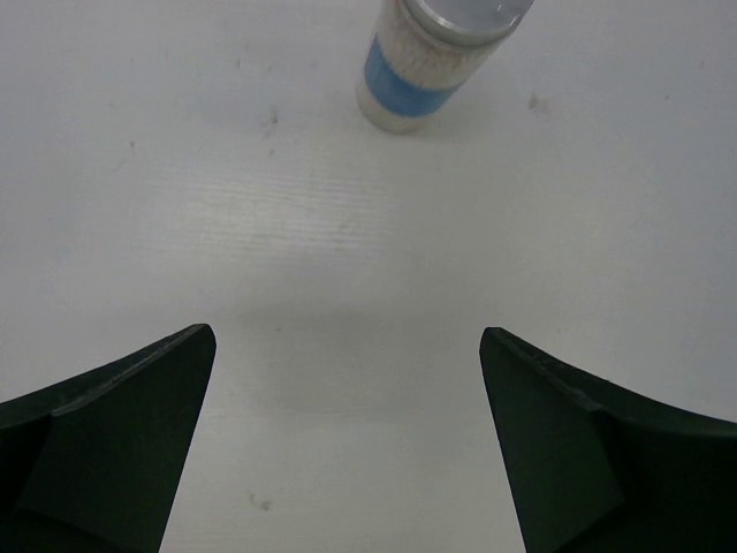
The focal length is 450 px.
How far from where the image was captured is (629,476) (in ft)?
0.220

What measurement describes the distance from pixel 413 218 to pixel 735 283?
0.898 feet

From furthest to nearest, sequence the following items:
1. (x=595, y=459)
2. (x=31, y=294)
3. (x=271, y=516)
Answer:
(x=271, y=516) → (x=31, y=294) → (x=595, y=459)

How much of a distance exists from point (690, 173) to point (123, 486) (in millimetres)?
421

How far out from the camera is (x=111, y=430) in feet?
0.296

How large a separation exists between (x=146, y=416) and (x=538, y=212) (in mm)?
305

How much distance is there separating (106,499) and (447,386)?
27.2cm

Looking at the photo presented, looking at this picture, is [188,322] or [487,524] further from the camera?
[487,524]

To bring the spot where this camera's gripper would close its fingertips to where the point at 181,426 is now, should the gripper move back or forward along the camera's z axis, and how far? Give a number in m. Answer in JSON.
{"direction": "back", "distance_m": 0.025}

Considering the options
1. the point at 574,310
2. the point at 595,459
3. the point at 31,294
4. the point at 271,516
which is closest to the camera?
the point at 595,459

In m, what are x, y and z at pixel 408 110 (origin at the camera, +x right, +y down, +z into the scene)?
(0.026, -0.103, 0.265)

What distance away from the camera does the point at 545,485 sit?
0.098 m

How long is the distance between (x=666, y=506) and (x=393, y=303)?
0.265 metres

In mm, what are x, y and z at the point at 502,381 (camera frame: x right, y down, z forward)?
(40, 27, 127)

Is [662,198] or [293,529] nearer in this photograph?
[293,529]

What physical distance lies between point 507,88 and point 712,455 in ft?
1.068

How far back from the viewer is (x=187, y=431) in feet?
0.422

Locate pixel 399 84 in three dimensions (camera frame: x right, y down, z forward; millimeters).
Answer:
(19, -106, 236)

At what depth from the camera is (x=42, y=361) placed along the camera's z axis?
11.56 inches

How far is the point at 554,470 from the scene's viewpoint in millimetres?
93

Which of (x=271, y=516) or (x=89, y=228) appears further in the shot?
(x=271, y=516)

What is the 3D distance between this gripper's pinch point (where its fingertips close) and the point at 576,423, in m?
0.081

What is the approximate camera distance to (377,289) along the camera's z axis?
32.2 centimetres

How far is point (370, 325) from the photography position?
32.3cm

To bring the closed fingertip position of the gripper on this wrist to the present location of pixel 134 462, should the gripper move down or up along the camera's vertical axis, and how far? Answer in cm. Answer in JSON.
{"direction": "down", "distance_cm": 2.3}

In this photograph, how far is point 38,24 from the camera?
28.1 cm

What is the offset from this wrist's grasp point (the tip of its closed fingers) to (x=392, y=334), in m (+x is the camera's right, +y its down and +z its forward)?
(0.026, 0.019, 0.176)
